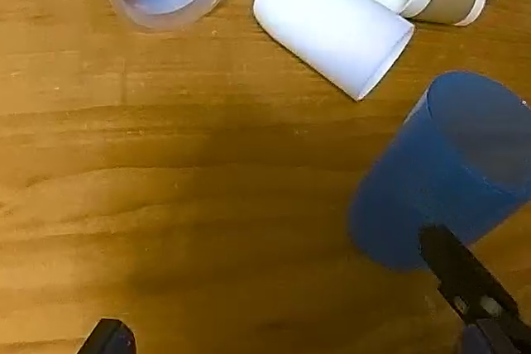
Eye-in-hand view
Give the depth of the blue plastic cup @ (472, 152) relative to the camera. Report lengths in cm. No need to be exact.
19 cm

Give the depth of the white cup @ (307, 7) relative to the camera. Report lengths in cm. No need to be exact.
29 cm

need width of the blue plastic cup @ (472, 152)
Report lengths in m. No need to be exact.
0.06 m

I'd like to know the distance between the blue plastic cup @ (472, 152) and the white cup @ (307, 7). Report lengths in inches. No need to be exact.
6 in

